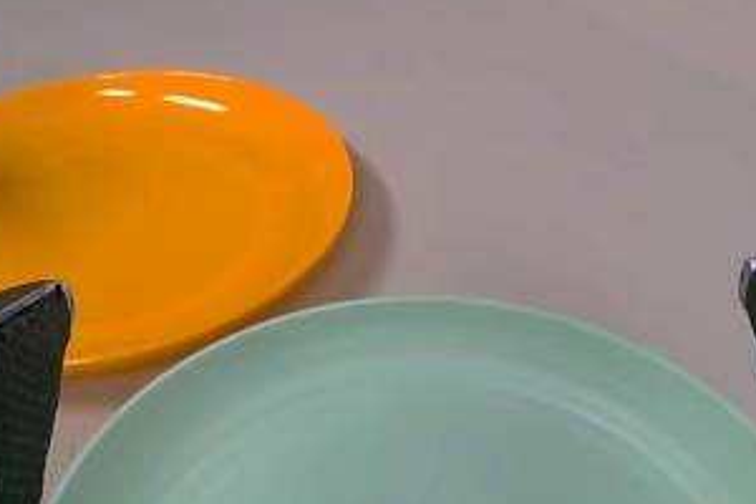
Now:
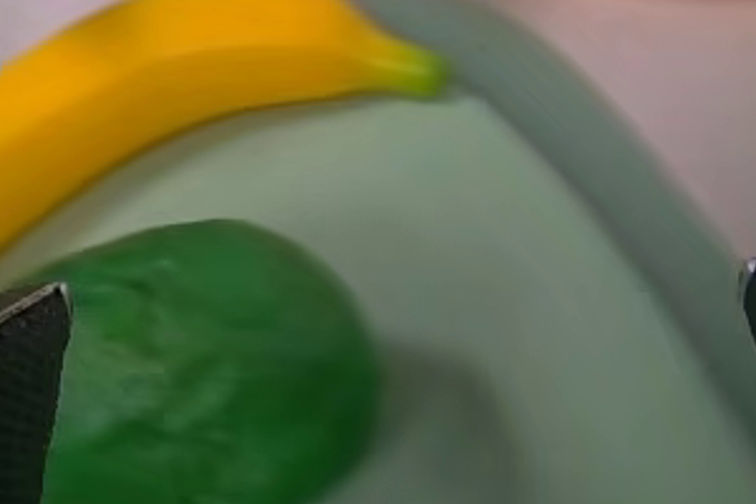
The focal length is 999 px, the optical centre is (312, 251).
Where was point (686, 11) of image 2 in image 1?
hidden
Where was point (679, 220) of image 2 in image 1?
out of view
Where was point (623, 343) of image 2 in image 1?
out of view
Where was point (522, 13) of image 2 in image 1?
out of view
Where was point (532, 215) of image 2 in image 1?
out of view
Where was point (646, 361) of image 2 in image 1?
out of view
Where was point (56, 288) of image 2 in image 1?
on the gripper
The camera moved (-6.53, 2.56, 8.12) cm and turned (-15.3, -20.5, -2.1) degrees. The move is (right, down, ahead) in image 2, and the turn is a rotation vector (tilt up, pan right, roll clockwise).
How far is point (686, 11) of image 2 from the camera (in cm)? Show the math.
In image 1: hidden, so can't triangulate
Depth by eye ≈ 24.5 cm
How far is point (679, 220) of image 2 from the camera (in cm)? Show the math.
In image 1: out of view, so can't triangulate
Depth by eye ≈ 20.0 cm
